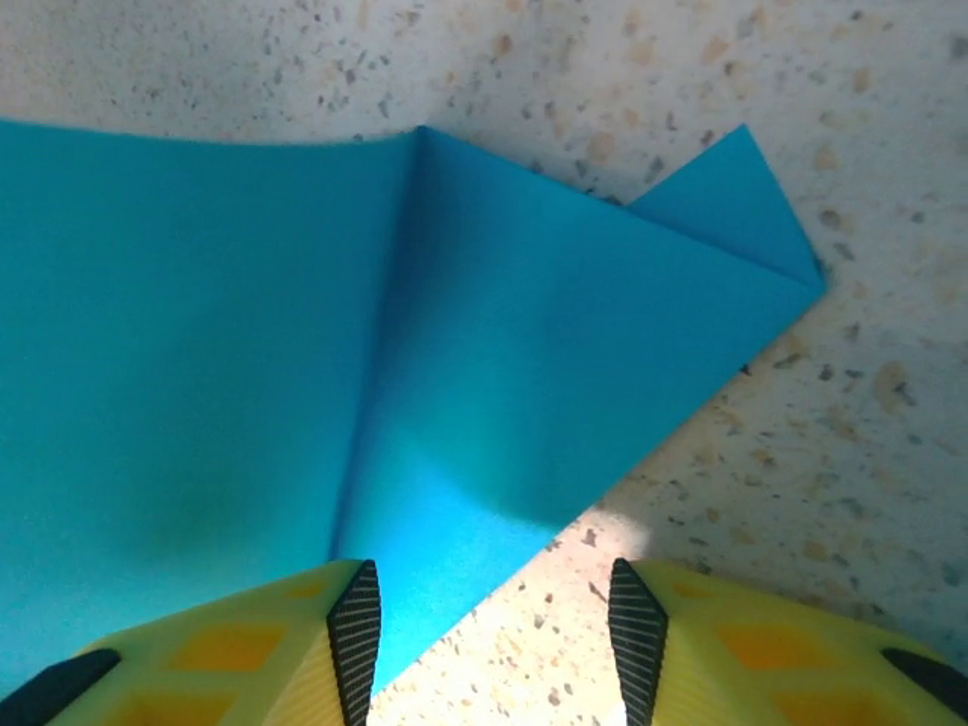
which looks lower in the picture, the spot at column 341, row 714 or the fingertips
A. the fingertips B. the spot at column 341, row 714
B.
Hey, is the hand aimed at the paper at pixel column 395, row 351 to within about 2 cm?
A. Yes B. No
B.
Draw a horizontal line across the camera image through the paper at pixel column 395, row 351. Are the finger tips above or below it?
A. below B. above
A.
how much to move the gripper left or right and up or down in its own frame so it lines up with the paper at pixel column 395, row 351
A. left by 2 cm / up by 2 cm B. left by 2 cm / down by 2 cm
A.
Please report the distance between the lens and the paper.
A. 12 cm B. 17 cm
A.
